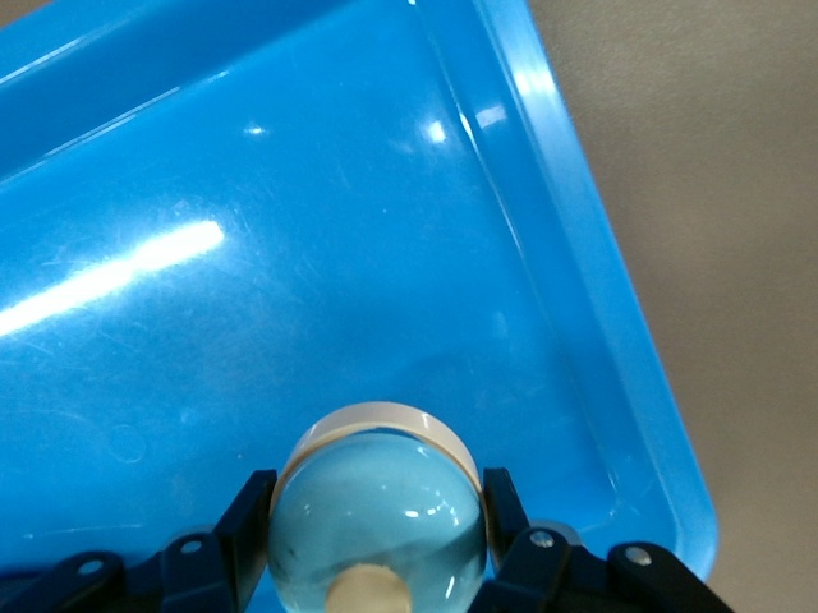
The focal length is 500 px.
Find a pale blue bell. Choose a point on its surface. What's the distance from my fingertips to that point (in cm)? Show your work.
Where the fingertips would meet: at (379, 488), depth ~ 16.4 cm
Pale blue bell: at (385, 491), depth ~ 11.7 cm
Ahead = object depth - fingertip depth = 11.7 - 16.4 = -4.7 cm
Right of the fingertips ~ 0.5 cm
Down from the fingertips ~ -1.6 cm
Distance = sqrt(ahead**2 + right**2 + down**2) = sqrt((-4.7)**2 + 0.5**2 + (-1.6)**2) = 5.0 cm
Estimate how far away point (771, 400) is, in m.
0.192
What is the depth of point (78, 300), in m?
0.186
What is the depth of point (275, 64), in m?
0.169
